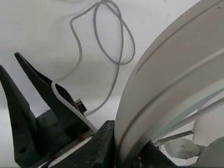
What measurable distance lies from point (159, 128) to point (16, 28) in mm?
390

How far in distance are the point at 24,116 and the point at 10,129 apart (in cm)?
22.9

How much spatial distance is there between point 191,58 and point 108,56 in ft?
1.576

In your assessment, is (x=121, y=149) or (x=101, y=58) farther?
(x=101, y=58)

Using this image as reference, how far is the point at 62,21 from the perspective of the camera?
0.469 m

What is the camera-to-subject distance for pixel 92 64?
536 mm

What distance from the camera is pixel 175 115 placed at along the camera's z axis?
0.277 feet

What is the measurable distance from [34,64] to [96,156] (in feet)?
1.296

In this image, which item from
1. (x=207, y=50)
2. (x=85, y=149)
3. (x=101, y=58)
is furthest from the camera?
(x=101, y=58)

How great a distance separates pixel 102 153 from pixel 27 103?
218 mm

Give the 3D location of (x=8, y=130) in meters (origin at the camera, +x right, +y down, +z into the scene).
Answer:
(-0.186, 0.085, 0.462)

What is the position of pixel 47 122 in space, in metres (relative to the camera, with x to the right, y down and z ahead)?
(-0.072, 0.044, 0.289)

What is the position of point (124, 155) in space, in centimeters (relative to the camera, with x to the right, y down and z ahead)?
(0.5, 3.0, 10.4)

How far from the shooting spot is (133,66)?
2.001 feet

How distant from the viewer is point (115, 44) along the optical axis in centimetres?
56.0

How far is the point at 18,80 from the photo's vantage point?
1.475 ft

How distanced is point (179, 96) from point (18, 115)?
0.217 m

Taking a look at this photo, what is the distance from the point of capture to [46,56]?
46.9cm

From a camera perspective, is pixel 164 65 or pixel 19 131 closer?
pixel 164 65

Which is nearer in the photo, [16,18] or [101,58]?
[16,18]

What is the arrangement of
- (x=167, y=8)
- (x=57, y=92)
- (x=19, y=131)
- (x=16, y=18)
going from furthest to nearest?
(x=167, y=8) → (x=16, y=18) → (x=57, y=92) → (x=19, y=131)

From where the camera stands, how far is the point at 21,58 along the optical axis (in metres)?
0.286

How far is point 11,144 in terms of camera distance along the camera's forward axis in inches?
18.69
